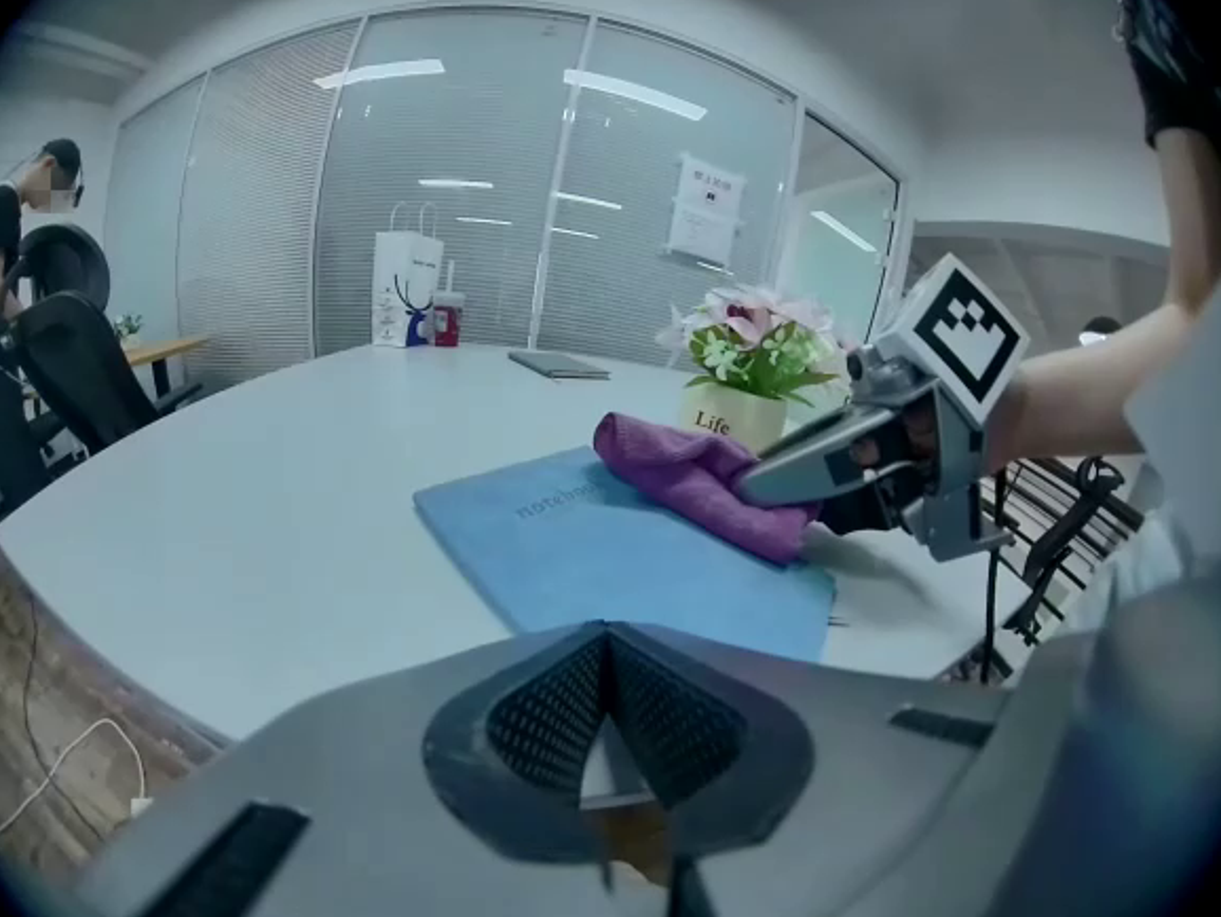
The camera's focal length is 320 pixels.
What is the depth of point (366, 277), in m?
1.150
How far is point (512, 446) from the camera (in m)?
0.277
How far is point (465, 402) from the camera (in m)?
0.370
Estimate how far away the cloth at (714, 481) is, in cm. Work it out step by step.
Actual size ≈ 14.3 cm
Edge pixels: (602, 419), (803, 531)
Size in the image = sqrt((803 - 602)^2 + (531 - 419)^2) = 230 px
Distance from the camera = focal length * actual size / size in the image = 320 * 14.3 / 230 = 19.9 cm
